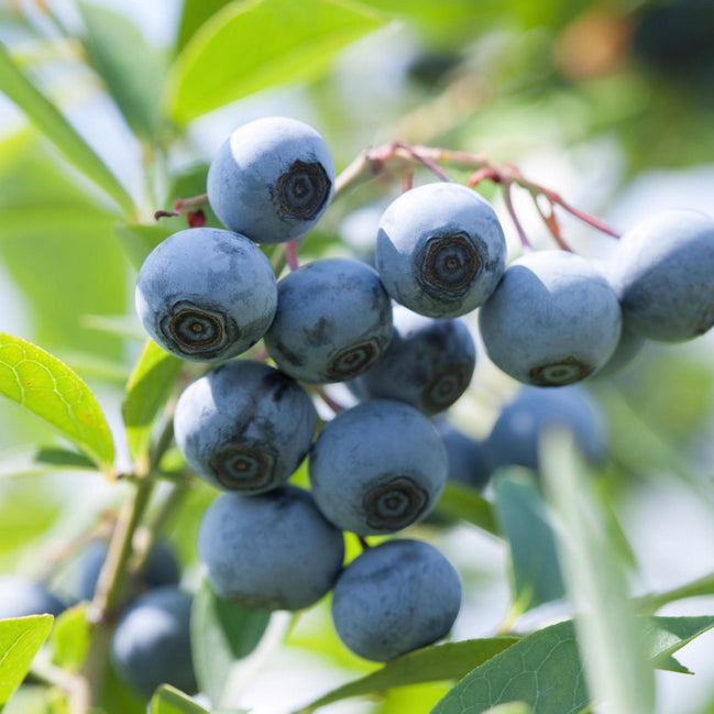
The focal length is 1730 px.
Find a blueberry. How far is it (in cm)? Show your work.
Pixel: (271, 549)
Edges: (198, 536), (341, 564)
Size in pixels = √((341 − 198)² + (564 − 536)²) = 146 px
Physical size ≈ 1.5 cm
Depth = focal length × physical size / size in pixels = 1730 × 1.5 / 146 = 17.8 cm
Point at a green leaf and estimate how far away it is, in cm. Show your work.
Pixel: (265, 45)
Edges: (166, 89), (364, 6)
Size in pixels = √((364 − 166)² + (89 − 6)²) = 215 px
Physical size ≈ 2.5 cm
Depth = focal length × physical size / size in pixels = 1730 × 2.5 / 215 = 20.1 cm
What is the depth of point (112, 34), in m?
0.23
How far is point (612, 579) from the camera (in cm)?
12.3
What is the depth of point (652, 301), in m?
0.18
